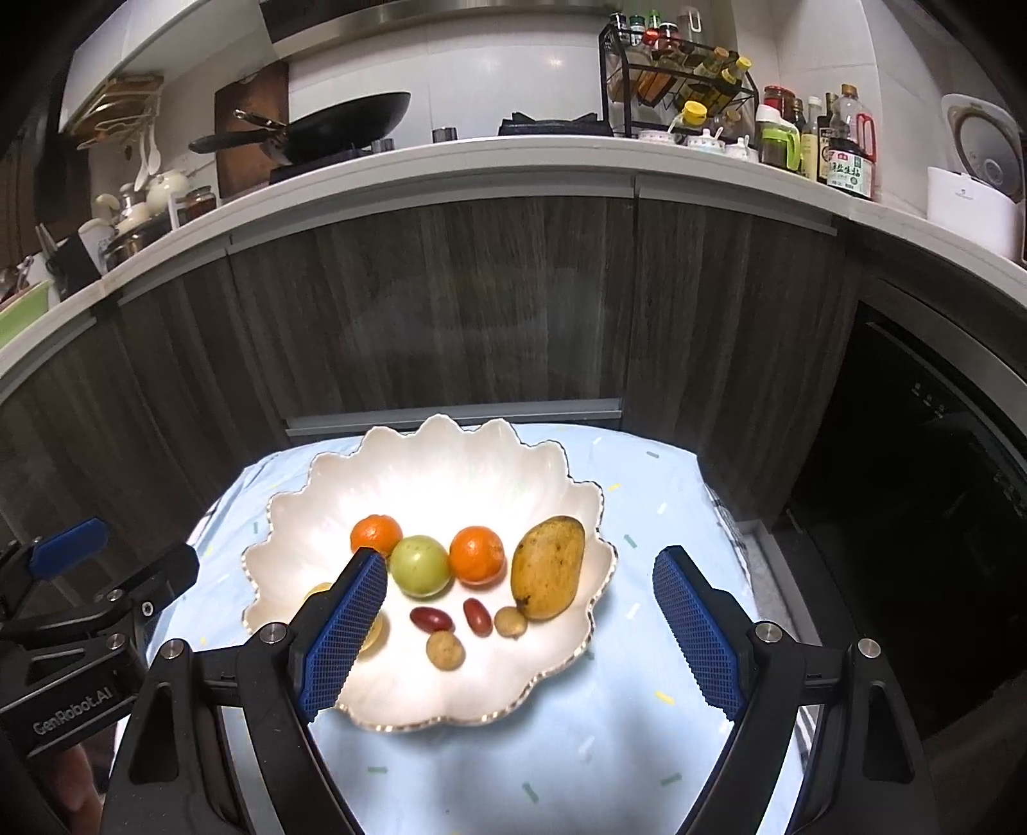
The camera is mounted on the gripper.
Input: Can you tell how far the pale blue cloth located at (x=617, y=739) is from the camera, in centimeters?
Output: 19.6 centimeters.
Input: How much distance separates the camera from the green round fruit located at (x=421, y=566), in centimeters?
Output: 27.3 centimeters.
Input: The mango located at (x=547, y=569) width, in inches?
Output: 1.9 inches.
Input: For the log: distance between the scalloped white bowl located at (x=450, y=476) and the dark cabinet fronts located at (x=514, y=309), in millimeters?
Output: 262 millimeters.
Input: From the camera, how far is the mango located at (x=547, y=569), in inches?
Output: 10.0 inches.
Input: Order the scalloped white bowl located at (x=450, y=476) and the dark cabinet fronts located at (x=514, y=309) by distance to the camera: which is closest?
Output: The scalloped white bowl.
